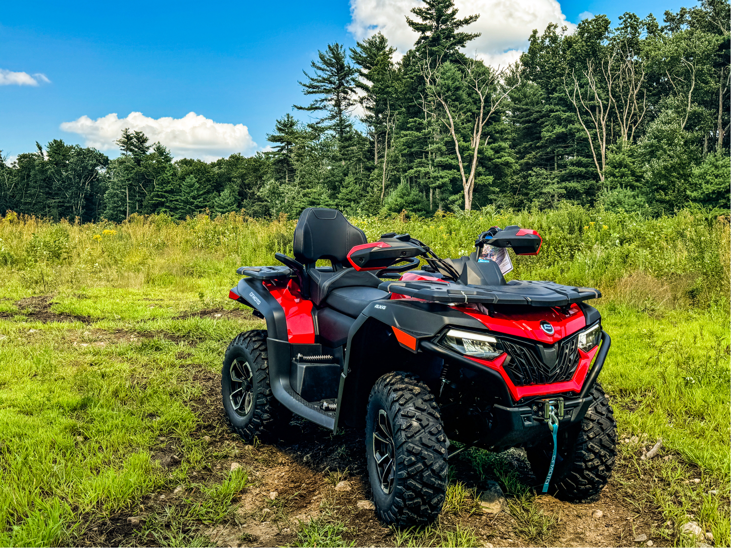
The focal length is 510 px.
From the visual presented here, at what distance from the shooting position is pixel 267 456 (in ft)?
9.88

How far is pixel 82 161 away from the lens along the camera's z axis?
6209cm

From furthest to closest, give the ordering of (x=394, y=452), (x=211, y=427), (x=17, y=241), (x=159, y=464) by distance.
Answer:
(x=17, y=241) > (x=211, y=427) > (x=159, y=464) > (x=394, y=452)

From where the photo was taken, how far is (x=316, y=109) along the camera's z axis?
40750mm

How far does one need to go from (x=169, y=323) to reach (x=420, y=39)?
33719 mm

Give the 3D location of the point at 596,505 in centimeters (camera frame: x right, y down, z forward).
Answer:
(112, 112, 246)

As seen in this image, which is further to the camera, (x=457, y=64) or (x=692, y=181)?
(x=457, y=64)

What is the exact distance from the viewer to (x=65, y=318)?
653 centimetres

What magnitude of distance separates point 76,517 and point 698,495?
9.76 feet

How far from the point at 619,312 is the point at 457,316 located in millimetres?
4999

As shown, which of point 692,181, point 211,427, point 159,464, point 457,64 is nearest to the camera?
point 159,464

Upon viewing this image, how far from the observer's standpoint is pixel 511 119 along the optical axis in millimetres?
40219

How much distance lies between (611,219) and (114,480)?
836 cm

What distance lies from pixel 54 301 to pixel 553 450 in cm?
745

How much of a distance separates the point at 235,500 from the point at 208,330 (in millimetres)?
3624

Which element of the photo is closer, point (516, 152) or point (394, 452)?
point (394, 452)

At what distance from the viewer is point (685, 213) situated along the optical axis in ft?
30.2

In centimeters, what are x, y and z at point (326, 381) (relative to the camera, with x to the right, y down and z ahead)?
(-23, 63, 296)

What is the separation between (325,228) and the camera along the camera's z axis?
325cm

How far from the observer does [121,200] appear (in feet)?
203

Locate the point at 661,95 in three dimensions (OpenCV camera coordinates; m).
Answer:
(19.71, -11.89, 33.88)

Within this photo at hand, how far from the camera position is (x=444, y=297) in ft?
6.23
